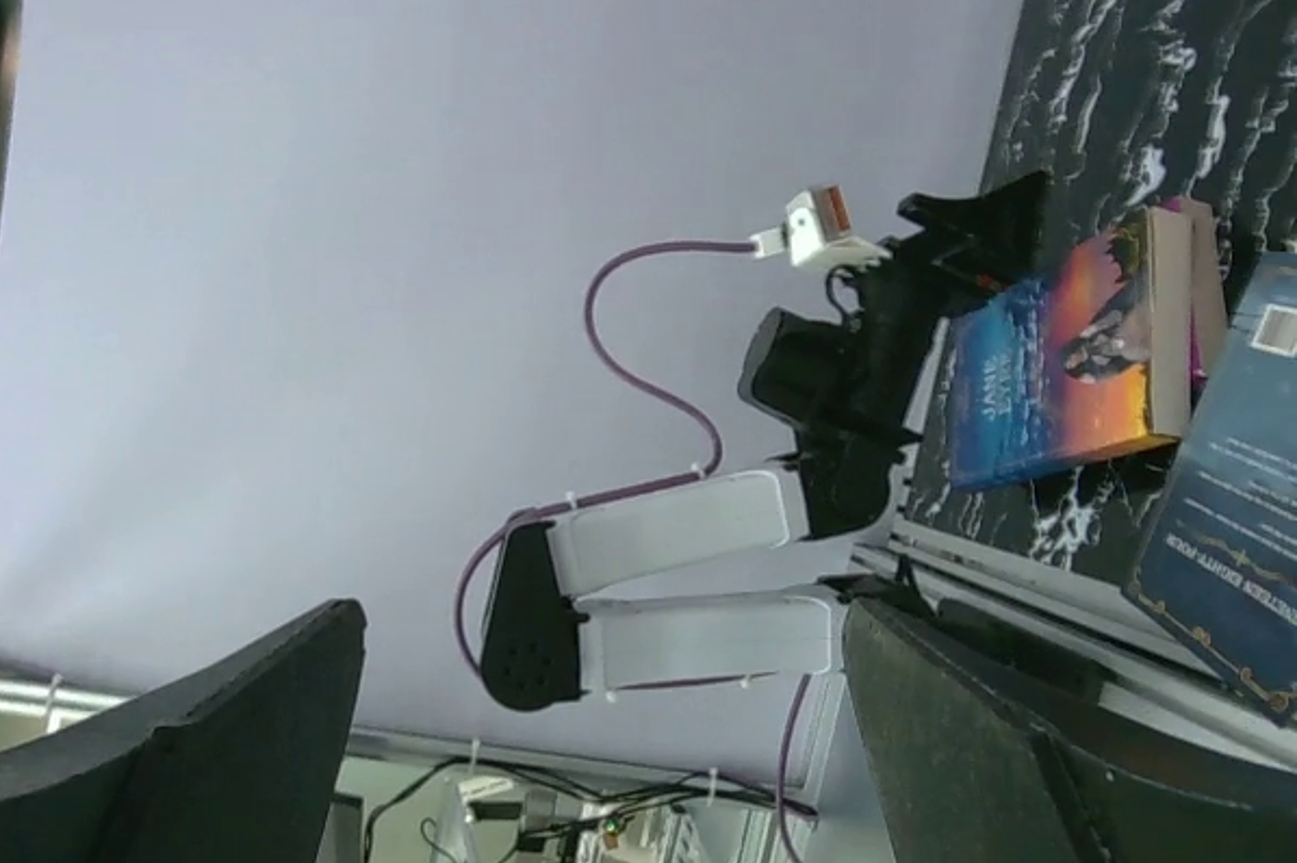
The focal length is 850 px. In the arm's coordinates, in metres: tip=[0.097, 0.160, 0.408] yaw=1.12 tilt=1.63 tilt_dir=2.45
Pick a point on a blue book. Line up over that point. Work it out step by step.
Blue book: pixel (1213, 577)
Spot straight below the gripper: right of the picture
Error right in the picture ≈ -0.112 m
Error up in the picture ≈ 0.231 m
Picture right, in the arm's axes = (cos(yaw), sin(yaw)) = (cos(1.12), sin(1.12)) = (0.436, 0.900)
Picture up, in the arm's axes = (-sin(yaw), cos(yaw)) = (-0.900, 0.436)
Move = error right · picture right + error up · picture up = -0.112 · (0.436, 0.900) + 0.231 · (-0.900, 0.436) = (-0.257, 0.000) m
New position = tip + move = (0.097, 0.160) + (-0.257, 0.000) = (-0.160, 0.160) m
Length of the move = √((-0.257)² + 0.000²) = 0.257 m
Lined up before the move (within 0.02 m)? 0.257 ≥ 0.02, so no
